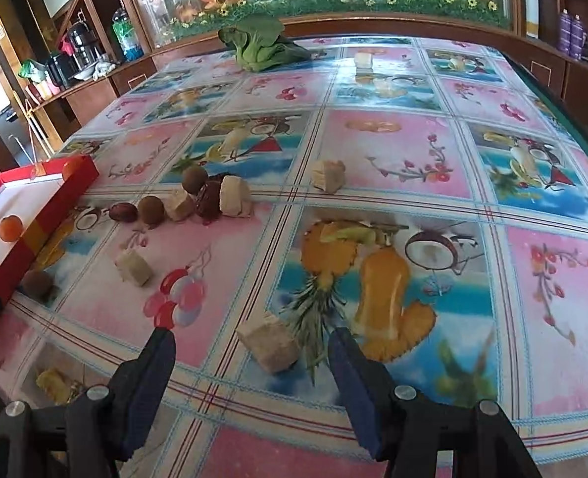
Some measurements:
**Question:** What depth does the camera see the spot at pixel x=14, y=172 at?
[1] 18.1cm
[2] 32.1cm
[3] 57.2cm
[4] 101.7cm
**Answer:** 2

**Question:** please estimate depth for the spot at pixel x=199, y=48
[1] 55.6cm
[2] 119.9cm
**Answer:** 2

**Question:** Is the spot at pixel x=84, y=444 located more distant from the camera compared to the spot at pixel x=87, y=301?
[1] No
[2] Yes
**Answer:** 1

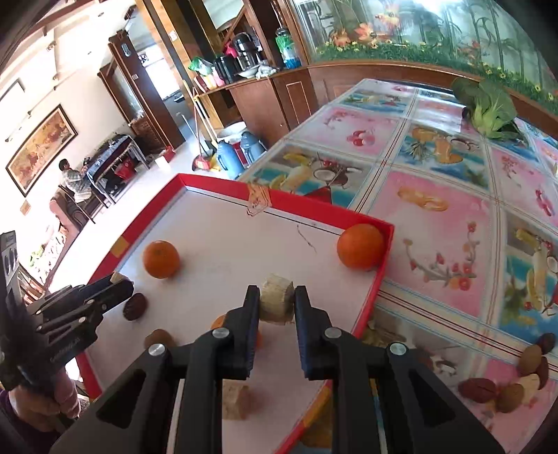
**Question:** What depth does the camera see the spot at pixel x=322, y=115 at?
[1] 70.2cm
[2] 32.0cm
[3] 14.6cm
**Answer:** 2

**Question:** please estimate depth for the spot at pixel x=160, y=140
[1] 584.2cm
[2] 1118.2cm
[3] 2140.4cm
[4] 305.2cm
**Answer:** 4

**Question:** Is the spot at pixel x=321, y=409 located more distant from the camera compared to the spot at pixel x=223, y=287?
[1] No
[2] Yes
**Answer:** 1

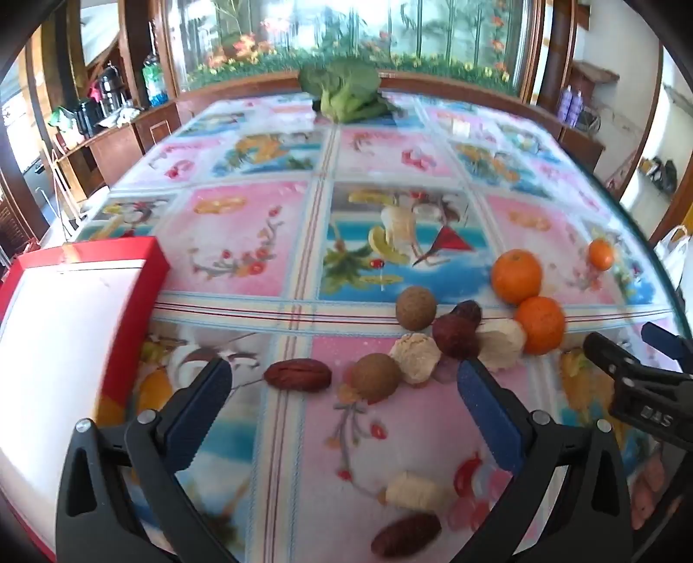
**Question:** What depth does the camera see the spot at pixel x=157, y=218 at?
[1] 31.3cm
[2] 47.3cm
[3] 20.7cm
**Answer:** 3

**Question:** please estimate depth for the spot at pixel x=492, y=480
[1] 4.6cm
[2] 8.7cm
**Answer:** 2

**Question:** Is the spot at pixel x=156, y=209 located more distant from the camera compared to the spot at pixel x=421, y=317?
[1] No
[2] Yes
**Answer:** 2

